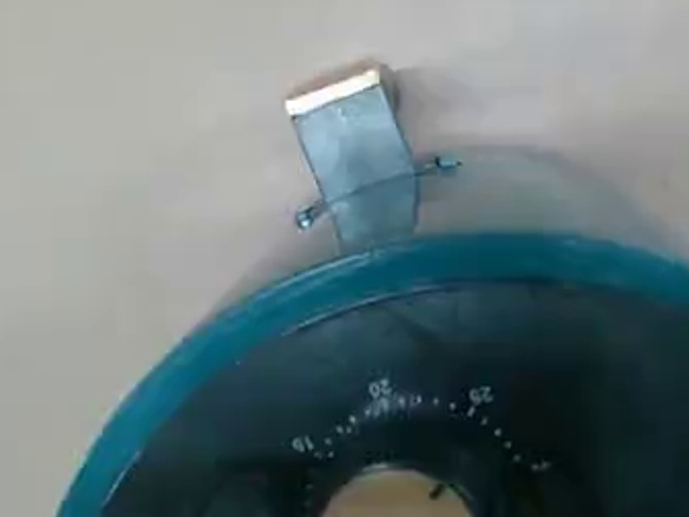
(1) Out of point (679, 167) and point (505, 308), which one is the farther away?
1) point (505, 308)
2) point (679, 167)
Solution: 2
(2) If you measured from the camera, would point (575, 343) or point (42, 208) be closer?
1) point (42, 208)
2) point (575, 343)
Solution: 2
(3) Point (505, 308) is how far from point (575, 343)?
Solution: 1.6 cm.
